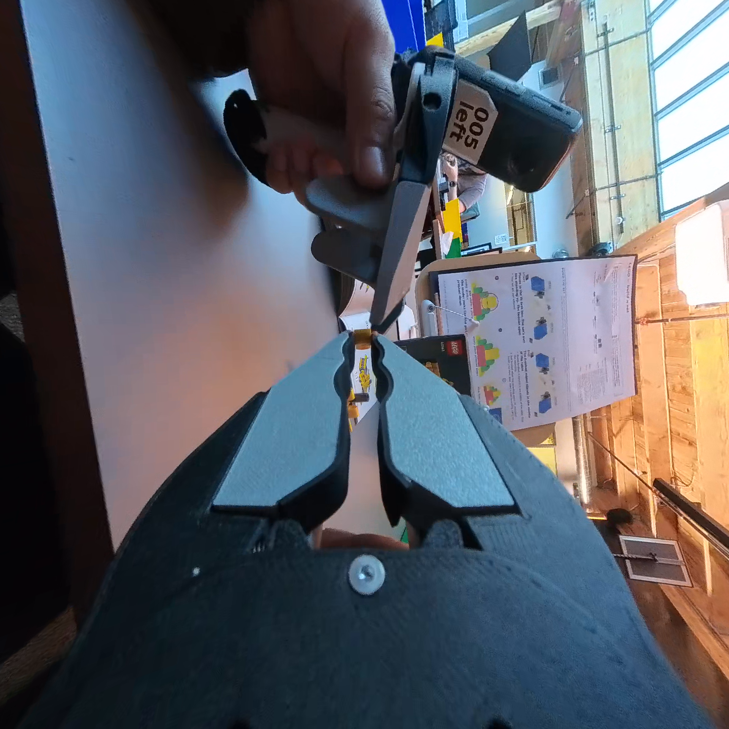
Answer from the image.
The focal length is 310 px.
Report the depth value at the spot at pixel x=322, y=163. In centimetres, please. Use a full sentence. The range from the camera to the spot at pixel x=322, y=163 is 17.3 centimeters.
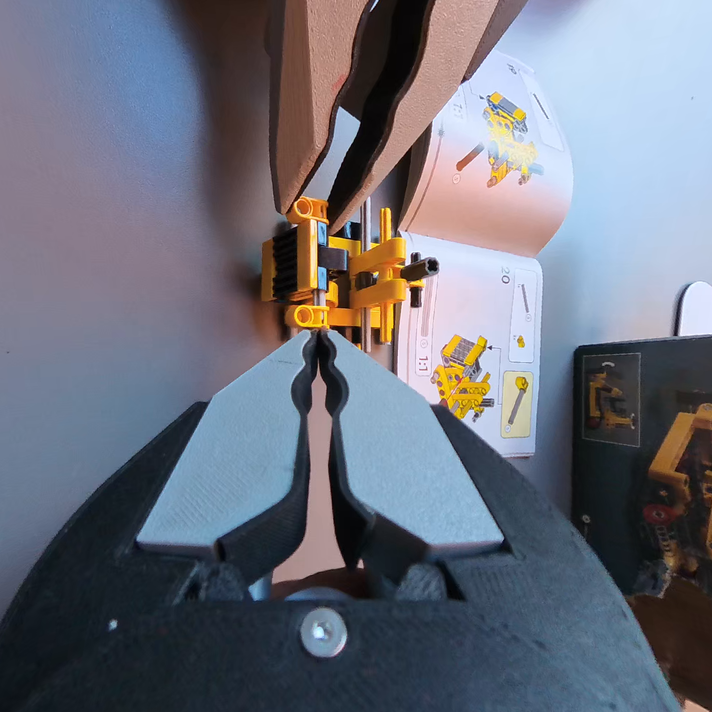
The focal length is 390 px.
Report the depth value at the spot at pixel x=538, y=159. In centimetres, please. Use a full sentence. The range from the camera to the spot at pixel x=538, y=159 is 21.9 centimeters.
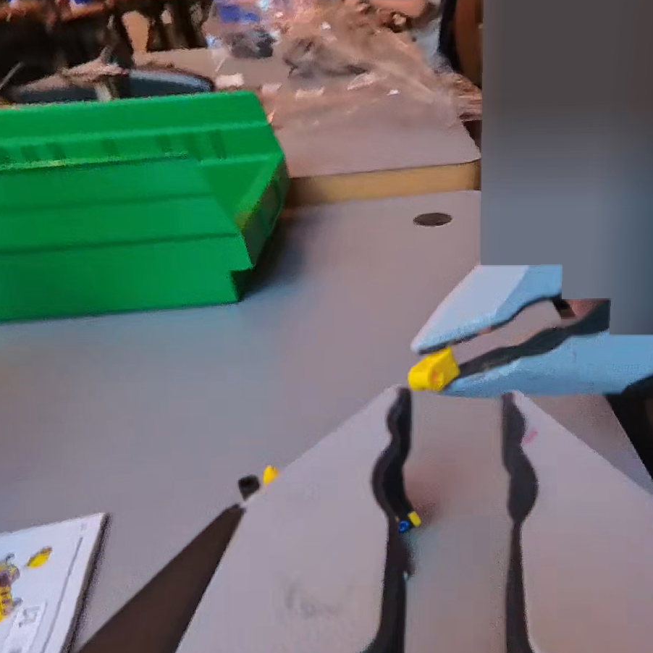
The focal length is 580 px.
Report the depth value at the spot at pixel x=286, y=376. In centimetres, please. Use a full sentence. The range from the camera to the spot at pixel x=286, y=376 is 35.8 centimeters.
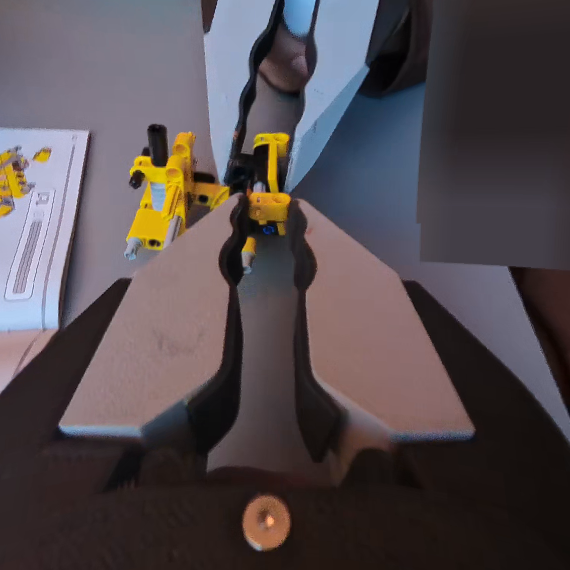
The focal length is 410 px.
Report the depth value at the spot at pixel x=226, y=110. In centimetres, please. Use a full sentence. The range from the camera to the spot at pixel x=226, y=110 is 15.9 centimeters.
